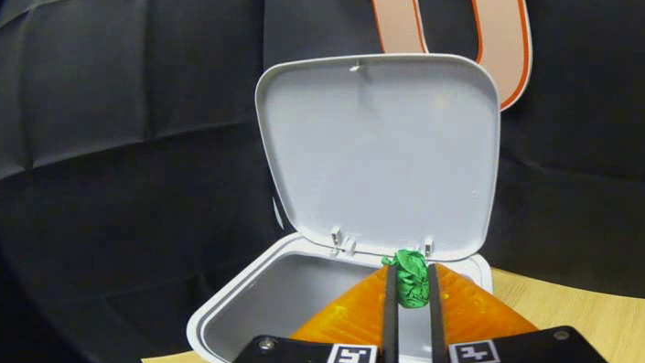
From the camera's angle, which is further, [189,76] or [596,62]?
[189,76]

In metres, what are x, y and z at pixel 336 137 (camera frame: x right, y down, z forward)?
(0.011, -0.040, 0.233)

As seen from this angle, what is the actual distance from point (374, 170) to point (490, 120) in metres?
0.103

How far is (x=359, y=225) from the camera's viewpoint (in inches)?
10.86

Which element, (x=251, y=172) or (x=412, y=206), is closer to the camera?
(x=412, y=206)

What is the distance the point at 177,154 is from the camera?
0.631 meters

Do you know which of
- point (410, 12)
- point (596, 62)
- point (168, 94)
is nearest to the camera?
point (596, 62)

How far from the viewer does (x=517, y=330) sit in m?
0.070

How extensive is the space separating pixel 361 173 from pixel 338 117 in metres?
0.057

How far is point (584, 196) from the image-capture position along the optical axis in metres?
0.282

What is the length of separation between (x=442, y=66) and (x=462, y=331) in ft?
0.572

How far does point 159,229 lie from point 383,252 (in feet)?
2.158

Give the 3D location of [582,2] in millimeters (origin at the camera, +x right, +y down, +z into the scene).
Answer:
(280, -225, 165)

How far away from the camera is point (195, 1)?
50.8cm

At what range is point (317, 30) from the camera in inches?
21.93

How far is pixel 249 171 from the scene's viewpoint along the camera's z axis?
76.3cm

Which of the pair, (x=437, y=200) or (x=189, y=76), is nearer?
(x=437, y=200)

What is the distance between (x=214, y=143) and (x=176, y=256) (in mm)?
385

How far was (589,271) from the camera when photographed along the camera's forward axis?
0.321 metres

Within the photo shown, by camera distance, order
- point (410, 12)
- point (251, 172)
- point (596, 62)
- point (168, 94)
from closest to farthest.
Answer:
point (596, 62), point (410, 12), point (168, 94), point (251, 172)

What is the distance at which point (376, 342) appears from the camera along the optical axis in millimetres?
82

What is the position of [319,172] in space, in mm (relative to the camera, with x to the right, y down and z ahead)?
(-3, -9, 259)

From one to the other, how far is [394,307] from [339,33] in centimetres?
56.4
